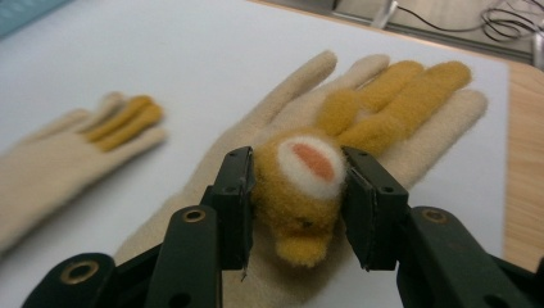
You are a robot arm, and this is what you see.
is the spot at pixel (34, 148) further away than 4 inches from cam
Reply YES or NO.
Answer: YES
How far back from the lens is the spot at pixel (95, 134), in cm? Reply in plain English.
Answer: In this image, the depth of the spot at pixel (95, 134) is roughly 23.6 centimeters.
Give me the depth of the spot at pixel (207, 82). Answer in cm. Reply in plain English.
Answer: From where the picture was taken, the spot at pixel (207, 82) is about 28.4 centimeters away.
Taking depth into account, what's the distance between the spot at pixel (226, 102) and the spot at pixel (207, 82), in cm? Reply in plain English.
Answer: A string stretched from the spot at pixel (226, 102) to the spot at pixel (207, 82) would measure 3.6 centimeters.
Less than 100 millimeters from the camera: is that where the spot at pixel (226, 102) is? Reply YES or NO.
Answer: NO
